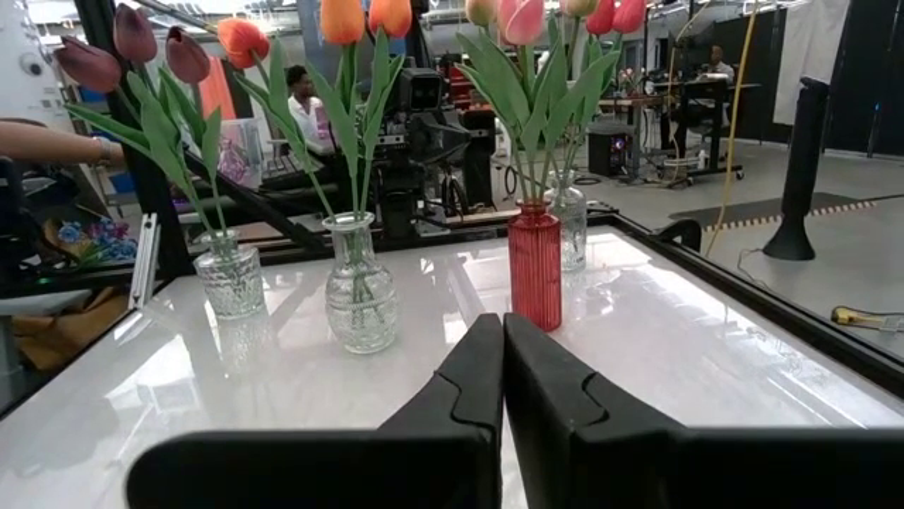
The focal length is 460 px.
Query: Tell me the along-axis distance from the gripper's tips to the red vase. Give it in millimetres. Return JSON.
Result: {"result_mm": 320}
Query: gripper axis vs the red vase: inside 50 mm? Return JSON.
Result: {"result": false}
